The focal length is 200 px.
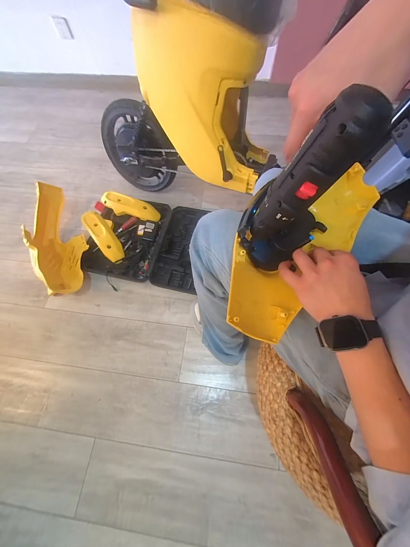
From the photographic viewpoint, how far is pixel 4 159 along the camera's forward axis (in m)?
1.19

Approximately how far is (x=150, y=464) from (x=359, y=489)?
1.896 feet

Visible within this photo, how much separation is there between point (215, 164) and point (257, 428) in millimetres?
929

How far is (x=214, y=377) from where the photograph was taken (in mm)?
755

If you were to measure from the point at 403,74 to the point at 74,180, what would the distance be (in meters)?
1.33

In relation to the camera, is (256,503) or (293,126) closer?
(293,126)

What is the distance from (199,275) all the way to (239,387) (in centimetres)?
51.1

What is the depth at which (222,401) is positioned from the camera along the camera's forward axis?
72.0 centimetres

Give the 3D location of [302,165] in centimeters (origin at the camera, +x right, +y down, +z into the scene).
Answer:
(9.2, -10.3, 19.3)

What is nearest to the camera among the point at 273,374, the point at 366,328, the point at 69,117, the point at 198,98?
the point at 366,328

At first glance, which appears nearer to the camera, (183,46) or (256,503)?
(183,46)

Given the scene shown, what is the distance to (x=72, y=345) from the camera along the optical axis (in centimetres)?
79.5

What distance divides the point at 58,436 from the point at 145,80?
1181mm

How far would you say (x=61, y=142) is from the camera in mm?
1235

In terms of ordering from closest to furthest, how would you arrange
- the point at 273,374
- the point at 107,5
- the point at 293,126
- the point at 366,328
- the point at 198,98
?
1. the point at 293,126
2. the point at 366,328
3. the point at 273,374
4. the point at 198,98
5. the point at 107,5

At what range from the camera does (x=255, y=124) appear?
131.6cm

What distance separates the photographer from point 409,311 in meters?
0.29

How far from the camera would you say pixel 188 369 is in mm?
761

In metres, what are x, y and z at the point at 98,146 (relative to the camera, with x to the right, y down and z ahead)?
(-0.629, -0.744, 1.197)

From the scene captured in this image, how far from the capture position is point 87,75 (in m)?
1.34

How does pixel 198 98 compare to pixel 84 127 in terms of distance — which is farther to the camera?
pixel 84 127

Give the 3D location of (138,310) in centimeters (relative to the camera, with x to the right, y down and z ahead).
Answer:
(-27.6, 15.4, 84.7)

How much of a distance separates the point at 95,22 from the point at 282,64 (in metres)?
1.10
